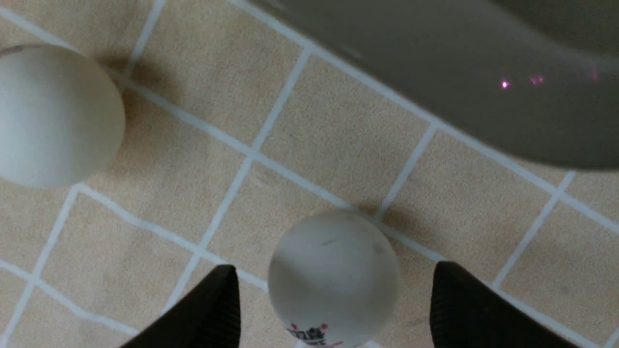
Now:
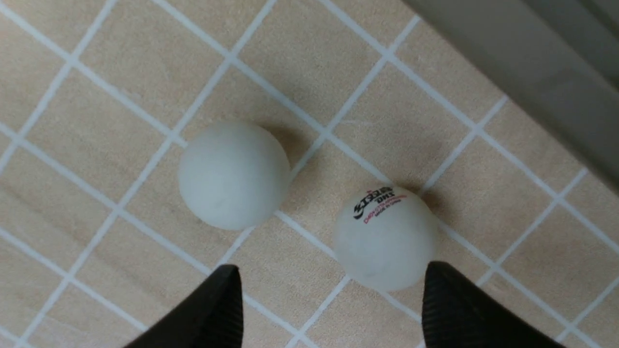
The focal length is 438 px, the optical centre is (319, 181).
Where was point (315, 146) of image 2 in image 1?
out of view
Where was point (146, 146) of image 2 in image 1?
out of view
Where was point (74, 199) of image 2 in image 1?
out of view
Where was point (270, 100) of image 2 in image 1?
out of view
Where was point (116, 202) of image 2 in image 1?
out of view
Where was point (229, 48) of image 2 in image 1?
out of view
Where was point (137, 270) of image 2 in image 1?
out of view
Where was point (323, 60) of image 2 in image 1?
out of view
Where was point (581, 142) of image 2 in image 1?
moved
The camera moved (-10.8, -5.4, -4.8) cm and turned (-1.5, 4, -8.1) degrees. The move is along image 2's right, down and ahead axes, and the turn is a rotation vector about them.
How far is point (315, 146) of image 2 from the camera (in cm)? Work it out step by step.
Same point in image 1: out of view, so can't triangulate
Depth ≈ 17.9 cm
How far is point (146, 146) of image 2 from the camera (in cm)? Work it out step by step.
Same point in image 1: out of view, so can't triangulate
Depth ≈ 17.7 cm
